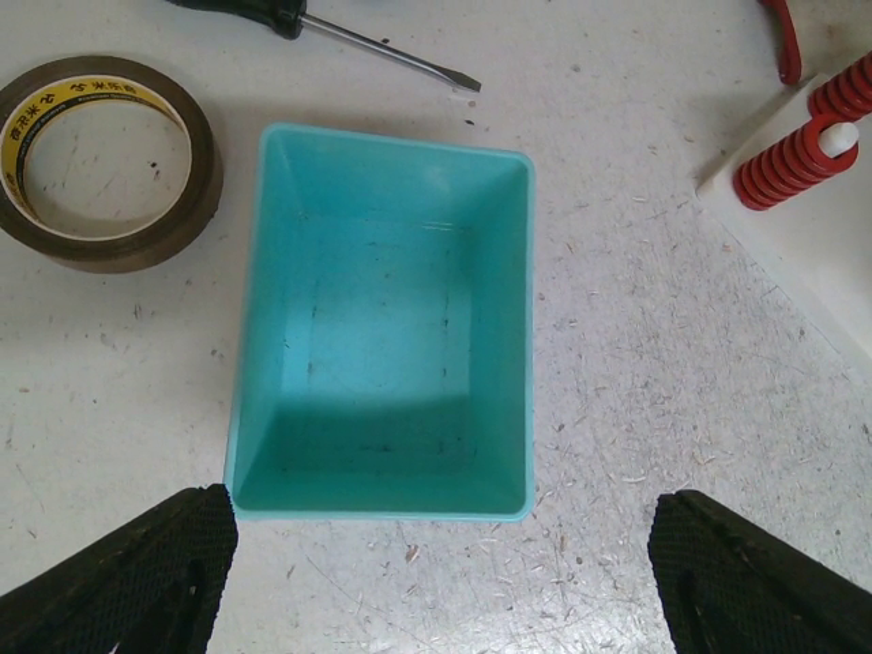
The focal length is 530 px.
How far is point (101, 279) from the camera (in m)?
0.24
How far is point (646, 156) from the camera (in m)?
0.32
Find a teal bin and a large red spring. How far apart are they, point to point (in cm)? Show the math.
Teal bin: at (383, 402), depth ≈ 25.8 cm
Large red spring: at (795, 164), depth ≈ 26.7 cm
Difference in the image plane ≈ 24.0 cm
Depth difference = 26.7 − 25.8 = 0.9 cm
Distance = √(difference in the image plane² + depth difference²) = √(24.0² + 0.9²) = 24.0 cm
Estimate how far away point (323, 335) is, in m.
0.26
